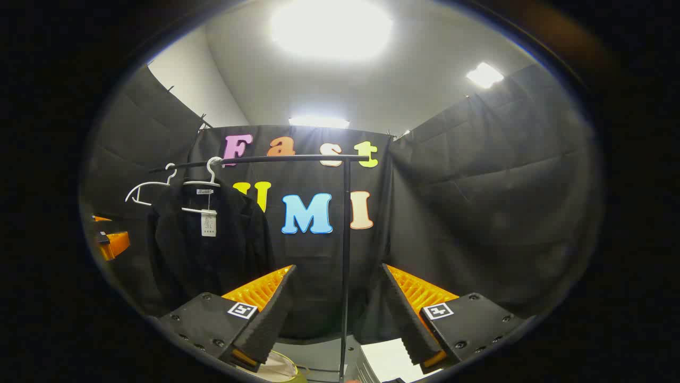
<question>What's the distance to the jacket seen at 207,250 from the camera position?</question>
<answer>15.1 in</answer>
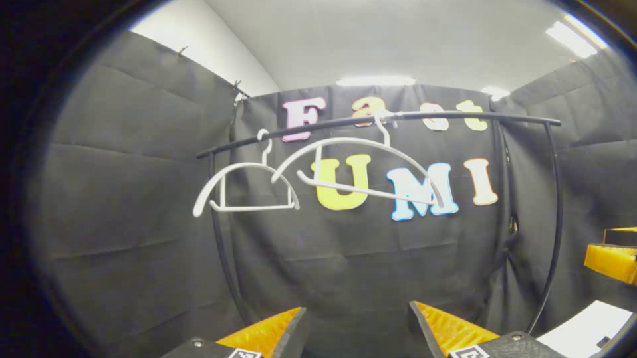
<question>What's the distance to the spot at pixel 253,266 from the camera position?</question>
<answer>38.4 in</answer>
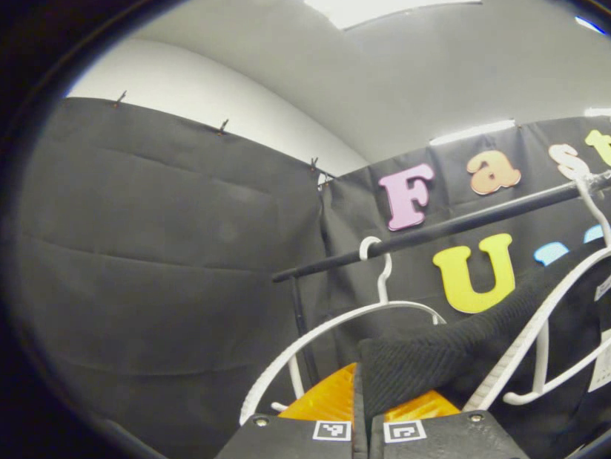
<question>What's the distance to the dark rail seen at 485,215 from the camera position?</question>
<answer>8.9 in</answer>
